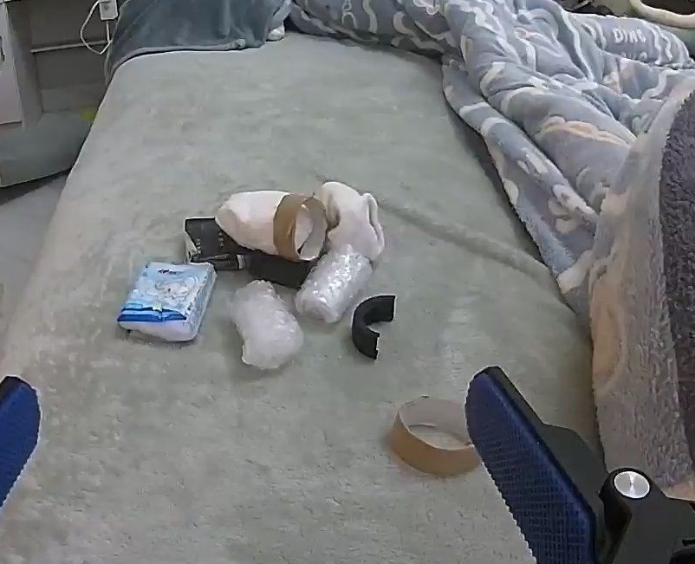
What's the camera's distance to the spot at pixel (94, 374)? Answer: 32.2 centimeters
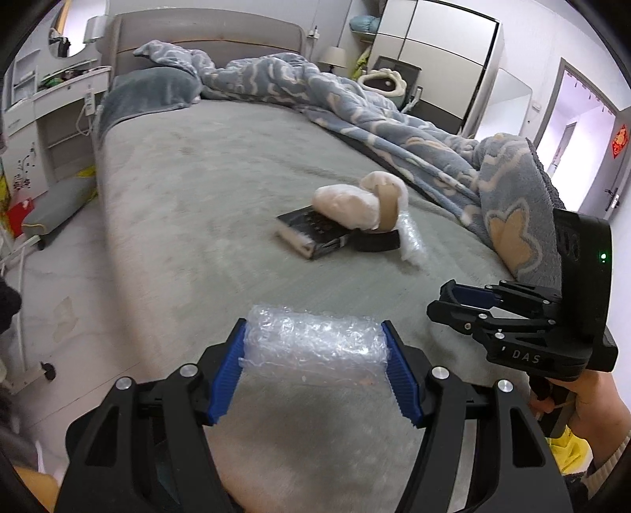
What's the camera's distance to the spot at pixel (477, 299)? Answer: 18.3 centimeters
